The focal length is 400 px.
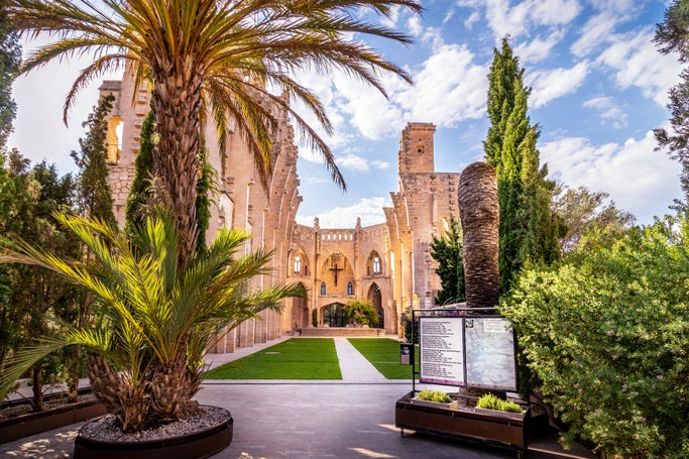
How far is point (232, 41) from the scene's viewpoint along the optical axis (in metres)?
6.24

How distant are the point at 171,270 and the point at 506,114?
7.99m

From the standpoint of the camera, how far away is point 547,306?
15.7 feet

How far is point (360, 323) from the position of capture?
3556 cm

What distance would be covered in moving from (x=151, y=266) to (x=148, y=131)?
18.4 ft

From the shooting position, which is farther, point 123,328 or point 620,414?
point 123,328

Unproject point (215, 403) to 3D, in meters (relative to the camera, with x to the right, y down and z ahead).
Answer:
(-2.45, 3.29, 7.59)

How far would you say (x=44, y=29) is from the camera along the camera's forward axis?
20.0 feet

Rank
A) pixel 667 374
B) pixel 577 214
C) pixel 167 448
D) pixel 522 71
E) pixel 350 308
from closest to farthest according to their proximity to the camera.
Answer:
pixel 667 374
pixel 167 448
pixel 522 71
pixel 577 214
pixel 350 308

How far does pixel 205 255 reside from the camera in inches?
231

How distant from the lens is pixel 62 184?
6.85 m

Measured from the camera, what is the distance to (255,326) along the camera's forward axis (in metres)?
22.9

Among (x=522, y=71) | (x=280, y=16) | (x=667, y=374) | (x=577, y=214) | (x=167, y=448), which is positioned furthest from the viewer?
(x=577, y=214)

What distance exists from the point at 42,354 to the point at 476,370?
5.37 meters

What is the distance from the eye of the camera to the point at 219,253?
17.6 ft

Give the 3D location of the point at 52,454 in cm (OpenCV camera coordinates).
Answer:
(-349, 269, 476)

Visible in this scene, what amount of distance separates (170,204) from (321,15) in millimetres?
3689

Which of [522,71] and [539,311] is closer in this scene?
[539,311]

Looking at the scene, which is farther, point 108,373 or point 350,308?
point 350,308

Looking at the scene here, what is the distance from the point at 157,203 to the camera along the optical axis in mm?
5942

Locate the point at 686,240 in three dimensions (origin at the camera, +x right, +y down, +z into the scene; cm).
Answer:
(314, 10, 377)

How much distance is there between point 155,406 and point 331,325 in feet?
133

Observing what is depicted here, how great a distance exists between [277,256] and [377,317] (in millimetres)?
11889
